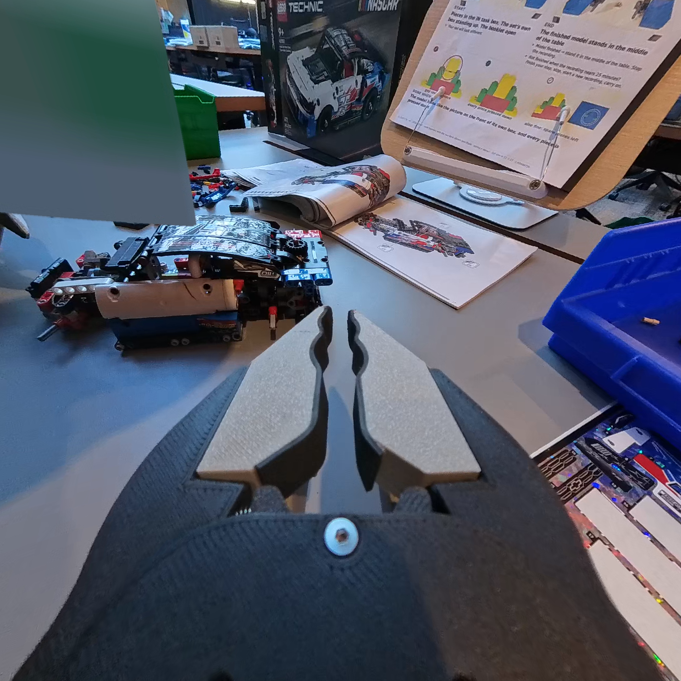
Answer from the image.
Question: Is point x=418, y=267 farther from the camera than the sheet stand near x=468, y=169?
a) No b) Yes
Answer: a) No

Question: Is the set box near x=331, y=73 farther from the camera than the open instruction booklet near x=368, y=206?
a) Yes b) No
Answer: a) Yes

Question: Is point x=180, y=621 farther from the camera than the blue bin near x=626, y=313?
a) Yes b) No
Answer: b) No

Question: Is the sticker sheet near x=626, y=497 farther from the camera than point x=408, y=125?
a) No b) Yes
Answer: a) No

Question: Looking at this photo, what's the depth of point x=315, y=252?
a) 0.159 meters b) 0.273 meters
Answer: b) 0.273 meters

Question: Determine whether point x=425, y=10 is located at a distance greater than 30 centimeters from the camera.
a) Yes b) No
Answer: a) Yes

